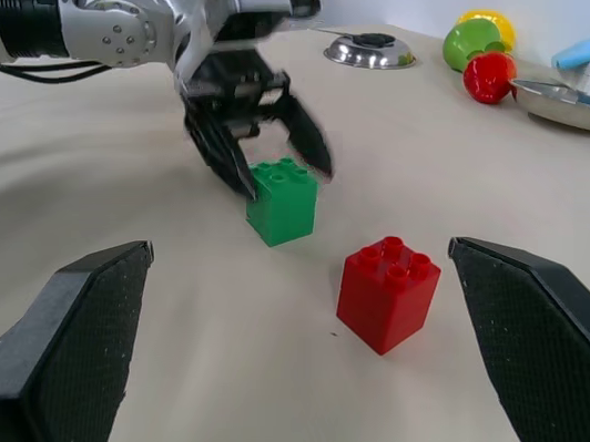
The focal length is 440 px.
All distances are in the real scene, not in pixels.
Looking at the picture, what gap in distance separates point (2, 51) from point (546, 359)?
352 millimetres

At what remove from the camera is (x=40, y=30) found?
0.28m

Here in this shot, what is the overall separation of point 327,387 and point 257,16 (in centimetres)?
18.4

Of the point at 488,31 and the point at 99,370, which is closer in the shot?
the point at 99,370

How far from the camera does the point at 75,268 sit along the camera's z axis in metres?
0.08

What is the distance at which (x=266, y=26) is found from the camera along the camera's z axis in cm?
23.9

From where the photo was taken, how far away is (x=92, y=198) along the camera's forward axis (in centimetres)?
29.2

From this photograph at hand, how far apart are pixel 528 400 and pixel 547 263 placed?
0.93 inches

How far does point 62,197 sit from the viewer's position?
0.29 m

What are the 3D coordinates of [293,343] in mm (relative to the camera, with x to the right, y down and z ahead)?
(-1, 56, 202)

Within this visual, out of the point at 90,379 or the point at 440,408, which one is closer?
the point at 90,379

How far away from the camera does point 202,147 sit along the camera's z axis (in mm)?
293

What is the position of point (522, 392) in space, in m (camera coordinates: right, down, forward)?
(0.039, 0.030, 0.076)

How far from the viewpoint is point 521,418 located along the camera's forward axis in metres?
0.08

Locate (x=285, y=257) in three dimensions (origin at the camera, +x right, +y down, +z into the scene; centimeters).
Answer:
(-0.5, 2.1, 25.5)

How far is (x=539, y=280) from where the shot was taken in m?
0.07

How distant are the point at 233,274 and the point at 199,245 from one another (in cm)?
3.3

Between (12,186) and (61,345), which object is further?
(12,186)

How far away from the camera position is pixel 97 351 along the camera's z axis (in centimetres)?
7.2

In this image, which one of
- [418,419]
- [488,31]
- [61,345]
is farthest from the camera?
[488,31]

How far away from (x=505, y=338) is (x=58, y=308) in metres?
0.08

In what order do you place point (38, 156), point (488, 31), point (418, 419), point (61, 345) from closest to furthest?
1. point (61, 345)
2. point (418, 419)
3. point (38, 156)
4. point (488, 31)

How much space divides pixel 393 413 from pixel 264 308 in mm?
78
